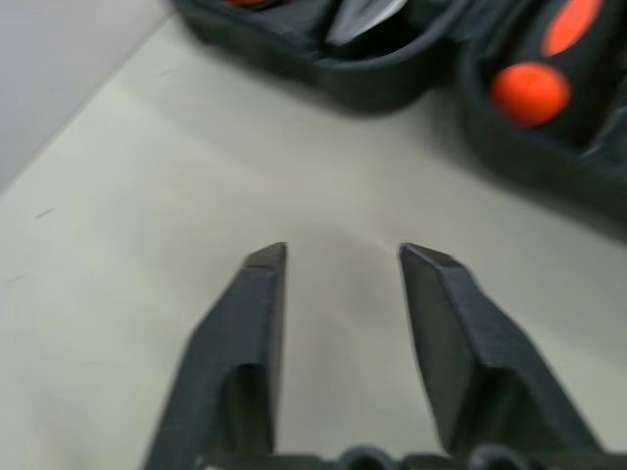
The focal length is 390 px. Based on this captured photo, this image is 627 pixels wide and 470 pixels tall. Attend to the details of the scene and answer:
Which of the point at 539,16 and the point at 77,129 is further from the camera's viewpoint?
the point at 77,129

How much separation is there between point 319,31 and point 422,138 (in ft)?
0.177

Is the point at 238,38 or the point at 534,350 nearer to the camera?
the point at 534,350

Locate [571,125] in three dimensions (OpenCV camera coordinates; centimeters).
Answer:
(7.7, -3.3, 11.2)

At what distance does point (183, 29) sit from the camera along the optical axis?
19.4 cm

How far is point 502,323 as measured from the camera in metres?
0.067

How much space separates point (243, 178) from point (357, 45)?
0.204 feet

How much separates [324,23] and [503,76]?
6.6 centimetres

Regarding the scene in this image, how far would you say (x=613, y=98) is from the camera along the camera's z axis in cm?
11.2

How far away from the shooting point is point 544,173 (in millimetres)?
111

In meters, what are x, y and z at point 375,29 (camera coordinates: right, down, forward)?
(0.023, -0.074, 0.136)

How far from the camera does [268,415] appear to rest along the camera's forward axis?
70 mm

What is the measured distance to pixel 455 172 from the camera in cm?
12.7

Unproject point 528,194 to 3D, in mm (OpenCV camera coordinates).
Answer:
(69, -14, 120)

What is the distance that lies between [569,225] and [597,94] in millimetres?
41

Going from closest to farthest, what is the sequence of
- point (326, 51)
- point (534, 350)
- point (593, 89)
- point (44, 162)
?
point (534, 350)
point (593, 89)
point (326, 51)
point (44, 162)

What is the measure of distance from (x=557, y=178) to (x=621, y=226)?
0.025m

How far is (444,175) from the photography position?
0.127m

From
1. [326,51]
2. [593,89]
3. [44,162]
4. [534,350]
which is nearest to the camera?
[534,350]

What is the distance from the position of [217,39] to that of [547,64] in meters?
0.126

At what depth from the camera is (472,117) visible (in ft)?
0.384

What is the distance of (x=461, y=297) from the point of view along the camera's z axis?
7.1cm

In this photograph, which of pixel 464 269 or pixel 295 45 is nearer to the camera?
pixel 464 269
